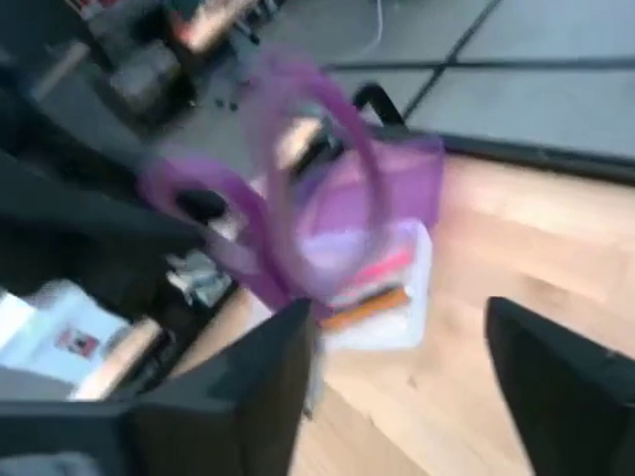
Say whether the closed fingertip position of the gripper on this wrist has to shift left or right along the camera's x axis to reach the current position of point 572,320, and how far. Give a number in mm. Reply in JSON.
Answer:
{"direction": "right", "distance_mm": 183}

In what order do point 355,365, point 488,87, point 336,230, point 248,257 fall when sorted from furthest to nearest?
1. point 488,87
2. point 336,230
3. point 355,365
4. point 248,257

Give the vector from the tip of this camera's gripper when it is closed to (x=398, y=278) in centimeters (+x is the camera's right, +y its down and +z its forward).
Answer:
(6.7, 2.4, 34.3)

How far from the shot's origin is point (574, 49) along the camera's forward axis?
5.466ft

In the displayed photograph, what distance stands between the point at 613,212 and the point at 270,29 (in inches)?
175.70

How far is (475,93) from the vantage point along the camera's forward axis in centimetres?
188.9

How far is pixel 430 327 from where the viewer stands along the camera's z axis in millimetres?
398

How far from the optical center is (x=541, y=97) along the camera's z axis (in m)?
1.628

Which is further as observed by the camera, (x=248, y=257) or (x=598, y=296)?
(x=598, y=296)

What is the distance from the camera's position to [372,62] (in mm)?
2641

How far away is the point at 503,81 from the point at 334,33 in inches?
71.53

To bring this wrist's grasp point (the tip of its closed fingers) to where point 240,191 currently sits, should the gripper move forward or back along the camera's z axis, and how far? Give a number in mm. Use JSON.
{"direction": "forward", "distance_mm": 28}

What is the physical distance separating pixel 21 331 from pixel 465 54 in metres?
2.370

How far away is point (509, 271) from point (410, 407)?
0.152 m

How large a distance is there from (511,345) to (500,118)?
6.019 ft

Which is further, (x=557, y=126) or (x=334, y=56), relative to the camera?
(x=334, y=56)

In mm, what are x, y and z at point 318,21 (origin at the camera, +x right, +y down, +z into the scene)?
(14, -1816, 3601)

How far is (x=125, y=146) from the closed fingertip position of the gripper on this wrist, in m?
0.116

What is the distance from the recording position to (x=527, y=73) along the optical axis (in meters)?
1.756

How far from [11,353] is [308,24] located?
3.193 m

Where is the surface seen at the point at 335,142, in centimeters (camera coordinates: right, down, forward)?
(2.9, -14.5, 64.9)

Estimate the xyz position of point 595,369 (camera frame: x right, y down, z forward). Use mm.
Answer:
(44, 21, 63)

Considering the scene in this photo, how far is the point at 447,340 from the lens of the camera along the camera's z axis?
379mm

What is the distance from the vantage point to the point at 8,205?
138mm

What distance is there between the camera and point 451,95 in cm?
197.5

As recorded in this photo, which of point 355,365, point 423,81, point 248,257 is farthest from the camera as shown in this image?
point 423,81

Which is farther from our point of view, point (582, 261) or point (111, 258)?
point (582, 261)
